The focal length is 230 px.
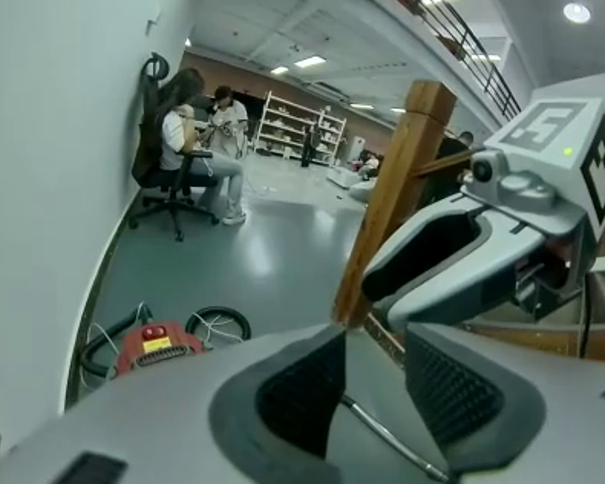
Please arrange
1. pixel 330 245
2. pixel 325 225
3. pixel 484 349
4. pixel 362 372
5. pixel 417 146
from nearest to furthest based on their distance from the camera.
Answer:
pixel 484 349
pixel 417 146
pixel 362 372
pixel 330 245
pixel 325 225

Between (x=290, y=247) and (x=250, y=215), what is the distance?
2.049 ft

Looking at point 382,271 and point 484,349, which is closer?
point 484,349

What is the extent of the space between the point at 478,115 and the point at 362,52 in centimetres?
244.2

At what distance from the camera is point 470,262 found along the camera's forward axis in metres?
0.10

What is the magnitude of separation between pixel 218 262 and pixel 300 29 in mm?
3730

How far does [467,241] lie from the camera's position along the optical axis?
5.56 inches

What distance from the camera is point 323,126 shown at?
5.30 meters

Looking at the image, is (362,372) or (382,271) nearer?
(382,271)

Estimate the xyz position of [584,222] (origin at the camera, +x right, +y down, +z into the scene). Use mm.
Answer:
(145, -5, 64)

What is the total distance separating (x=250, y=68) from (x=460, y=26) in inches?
184.11

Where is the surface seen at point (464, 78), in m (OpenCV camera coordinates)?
(2.409, -2.587, 2.465)

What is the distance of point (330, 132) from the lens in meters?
5.36

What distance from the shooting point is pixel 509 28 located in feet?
6.85

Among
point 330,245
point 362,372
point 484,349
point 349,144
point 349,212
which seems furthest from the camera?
point 349,144

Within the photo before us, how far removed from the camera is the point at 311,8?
2023 millimetres

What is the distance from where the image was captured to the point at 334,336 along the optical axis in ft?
0.30

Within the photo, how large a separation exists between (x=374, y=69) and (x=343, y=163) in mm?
2581

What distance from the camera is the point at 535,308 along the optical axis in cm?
11.7

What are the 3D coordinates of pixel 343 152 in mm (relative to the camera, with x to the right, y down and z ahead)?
(993, -2312, 5619)

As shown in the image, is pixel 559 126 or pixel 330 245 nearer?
pixel 559 126

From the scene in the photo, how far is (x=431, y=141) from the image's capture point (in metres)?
0.77

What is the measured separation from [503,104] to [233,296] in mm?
5872
